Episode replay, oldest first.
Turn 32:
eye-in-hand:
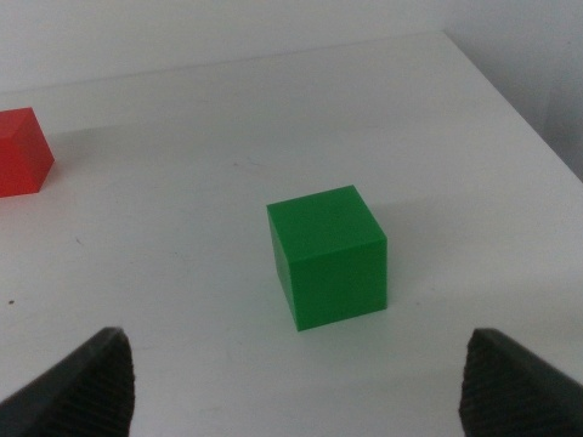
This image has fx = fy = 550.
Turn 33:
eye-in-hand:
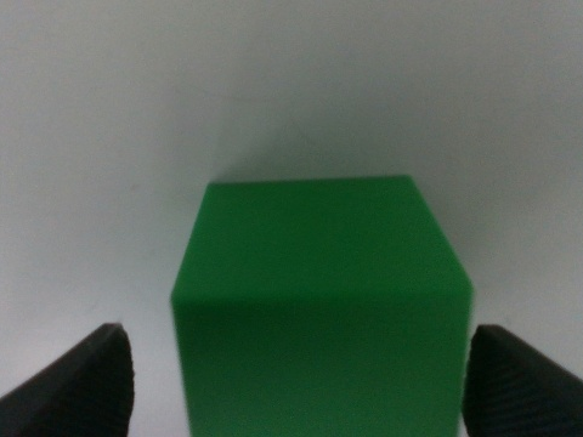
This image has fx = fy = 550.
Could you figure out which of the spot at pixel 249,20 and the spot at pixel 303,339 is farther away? spot at pixel 249,20
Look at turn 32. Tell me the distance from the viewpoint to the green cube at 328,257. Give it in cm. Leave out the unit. 26.6
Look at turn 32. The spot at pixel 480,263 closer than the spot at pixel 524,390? No
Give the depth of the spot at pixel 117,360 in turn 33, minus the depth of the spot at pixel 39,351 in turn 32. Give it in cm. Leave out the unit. -19.2
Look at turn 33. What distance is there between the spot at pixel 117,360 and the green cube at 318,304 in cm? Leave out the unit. 4.3
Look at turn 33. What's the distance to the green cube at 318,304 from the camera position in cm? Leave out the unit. 9.2
